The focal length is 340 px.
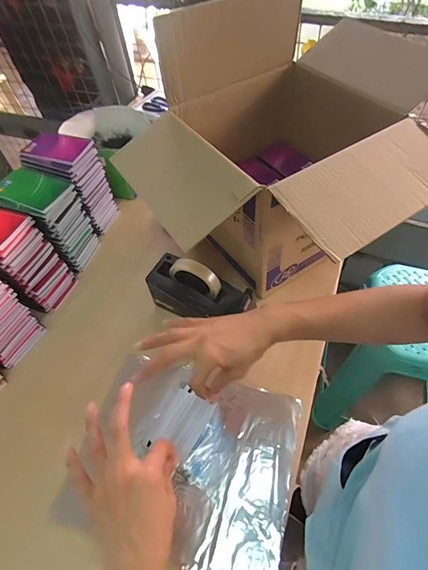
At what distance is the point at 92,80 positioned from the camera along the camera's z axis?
4.645ft

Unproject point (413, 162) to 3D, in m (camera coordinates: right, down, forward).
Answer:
(0.323, -0.198, 0.523)

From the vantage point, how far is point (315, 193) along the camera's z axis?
0.481 meters

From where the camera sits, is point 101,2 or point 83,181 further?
point 101,2

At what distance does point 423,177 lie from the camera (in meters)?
0.510

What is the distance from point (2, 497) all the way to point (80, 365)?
26.5 cm

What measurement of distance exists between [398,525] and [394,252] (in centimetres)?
149.8

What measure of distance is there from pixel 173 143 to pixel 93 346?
513mm

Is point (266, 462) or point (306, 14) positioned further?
point (306, 14)

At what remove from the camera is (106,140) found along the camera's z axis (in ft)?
3.404

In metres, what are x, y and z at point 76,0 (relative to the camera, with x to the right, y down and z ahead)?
(-0.457, -0.948, 1.097)

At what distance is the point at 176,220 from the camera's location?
509mm

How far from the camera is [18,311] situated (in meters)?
0.653

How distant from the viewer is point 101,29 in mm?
1165

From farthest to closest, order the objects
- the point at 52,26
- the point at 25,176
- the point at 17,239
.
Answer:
the point at 52,26 > the point at 25,176 > the point at 17,239

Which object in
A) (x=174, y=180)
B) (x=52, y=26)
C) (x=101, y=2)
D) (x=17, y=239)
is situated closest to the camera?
(x=174, y=180)

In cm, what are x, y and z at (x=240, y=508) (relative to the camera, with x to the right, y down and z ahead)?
(4.1, 33.1, 52.9)

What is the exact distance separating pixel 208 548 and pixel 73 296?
558 millimetres

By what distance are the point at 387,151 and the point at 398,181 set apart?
0.214ft

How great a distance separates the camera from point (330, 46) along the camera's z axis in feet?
2.478

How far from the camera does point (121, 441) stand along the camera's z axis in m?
0.348

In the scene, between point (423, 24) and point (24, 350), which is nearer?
point (24, 350)

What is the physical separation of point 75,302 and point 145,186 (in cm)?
38.8
